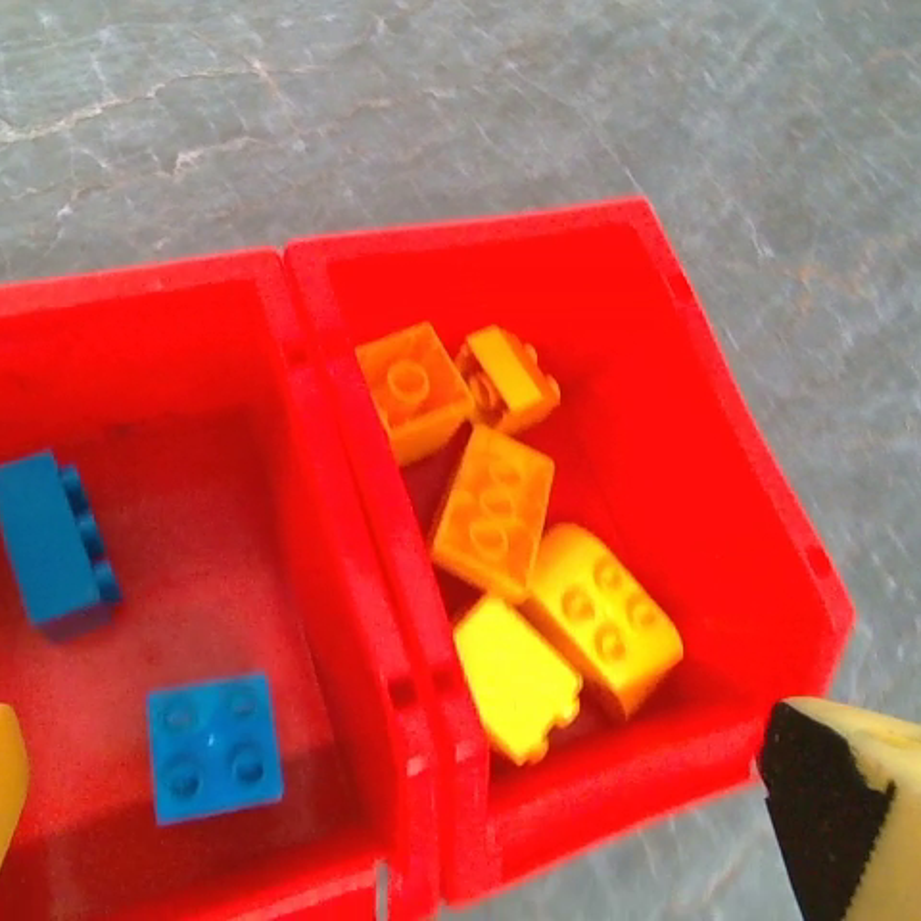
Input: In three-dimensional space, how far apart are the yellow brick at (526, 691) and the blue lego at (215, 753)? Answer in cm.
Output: 9.1 centimeters.
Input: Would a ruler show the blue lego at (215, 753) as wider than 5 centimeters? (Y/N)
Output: N.
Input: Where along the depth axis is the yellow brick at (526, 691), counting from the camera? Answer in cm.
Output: 22.3 centimeters.
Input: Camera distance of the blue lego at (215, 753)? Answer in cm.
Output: 19.4 centimeters.
